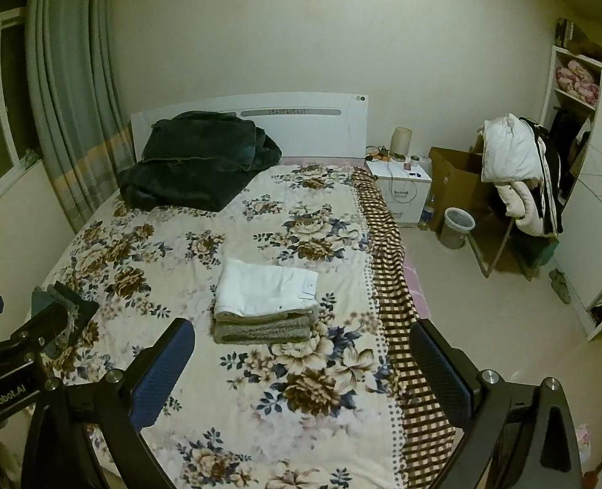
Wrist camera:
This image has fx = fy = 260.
The surface at (508, 134) vs the surface at (434, 118), which is nearer the lens?
Answer:
surface at (508, 134)
Report the point-to-point distance between the surface at (434, 118) and the surface at (242, 414). Report lengths in cm. A rough figure will do. Just the number.
Answer:
202
Give the depth of the surface at (257, 352) relative to the camera. Report lengths in cm. A rough figure will do. Just the number.
Answer:
66
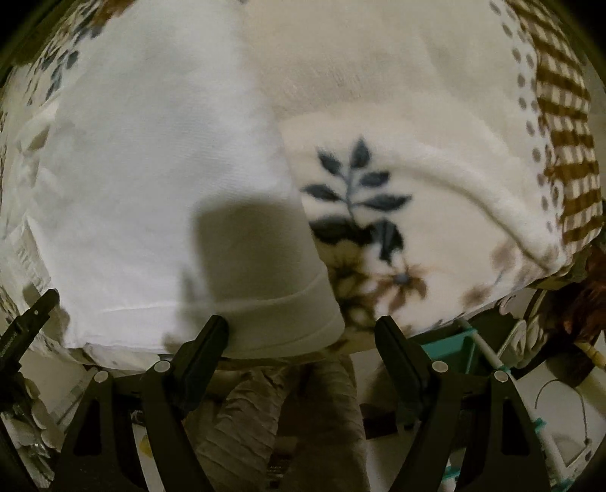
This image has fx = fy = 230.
The surface at (285, 338) vs the surface at (162, 416), which is nearer the lens?
Answer:
surface at (162, 416)
Report the point-to-point distance between the surface at (196, 367) and the surface at (244, 332). Report lengths in cm. A rough figure will do. Just the number.
Answer:
3
Give the depth of the surface at (244, 332) relative to the camera. Report lengths in cm. A rough figure will do. Just the number.
Answer:
10
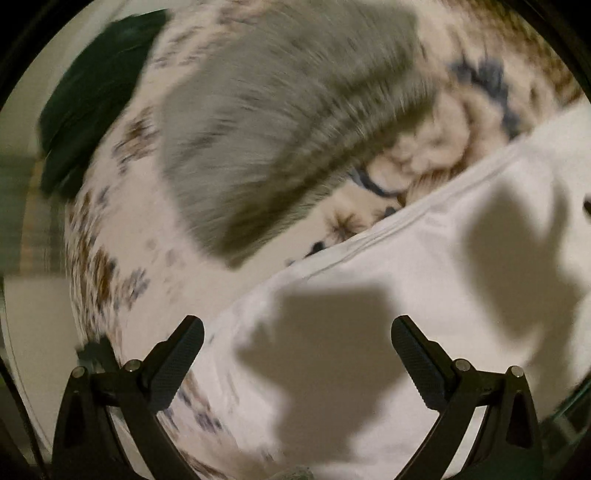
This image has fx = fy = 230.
The surface at (459, 322) vs the surface at (139, 303), which is nearer the lens?
Answer:
surface at (459, 322)
Report the point-to-point distance between the surface at (203, 288) and the surface at (302, 275). Report lengths in cm. A rough figure will do. Just the number.
Answer:
10
Give the depth of the surface at (415, 240) relative to the camera. Report lengths in cm. A rough figure will do. Just the number.
Answer:
14
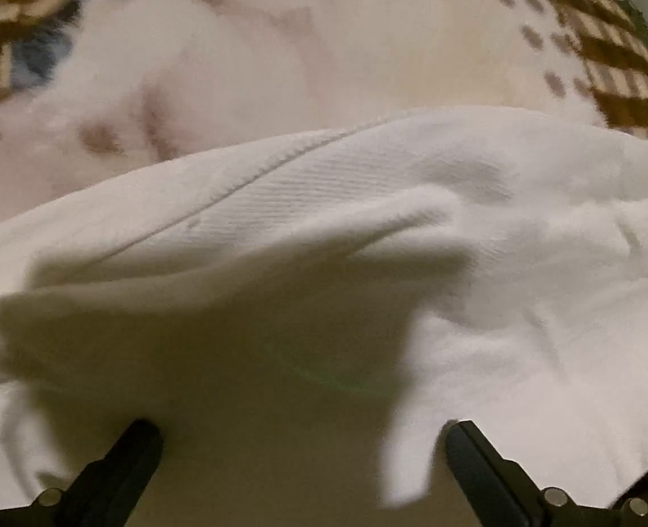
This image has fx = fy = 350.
The surface at (110, 482) vs the surface at (251, 502), which is nearer the lens?
Answer:
surface at (110, 482)
Report the point-to-point distance between the surface at (87, 451) and the surface at (503, 518). Report lengths in cm. A rough figure will do. Just the number.
Answer:
12
Give the depth of the surface at (460, 431) relative to the camera. Report lengths in cm. A rough figure will do. Just the number.
Answer:
9
